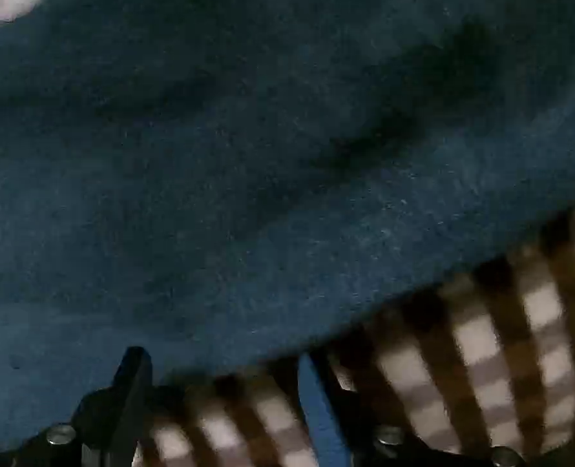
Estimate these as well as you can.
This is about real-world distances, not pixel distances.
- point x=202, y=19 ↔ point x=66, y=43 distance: 3.5 centimeters
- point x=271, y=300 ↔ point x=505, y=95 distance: 7.3 centimeters
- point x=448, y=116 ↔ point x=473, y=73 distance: 1.2 centimeters
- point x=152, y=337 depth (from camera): 10.4 centimeters
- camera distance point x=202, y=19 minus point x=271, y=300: -2.0 centimeters
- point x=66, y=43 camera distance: 7.8 centimeters
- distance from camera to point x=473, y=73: 7.5 centimeters
